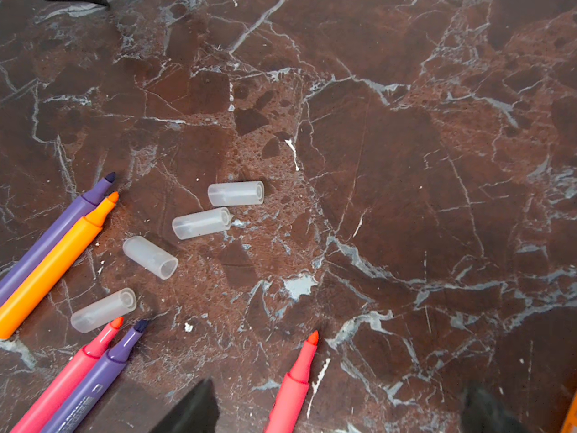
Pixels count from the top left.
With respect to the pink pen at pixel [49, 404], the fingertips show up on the right side of the frame.
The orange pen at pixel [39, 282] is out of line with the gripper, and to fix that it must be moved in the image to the right.
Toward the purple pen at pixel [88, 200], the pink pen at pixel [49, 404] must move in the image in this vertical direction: up.
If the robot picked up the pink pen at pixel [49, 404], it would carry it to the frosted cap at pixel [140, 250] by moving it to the right in the frame.
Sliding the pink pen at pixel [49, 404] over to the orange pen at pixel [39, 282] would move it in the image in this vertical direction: up.
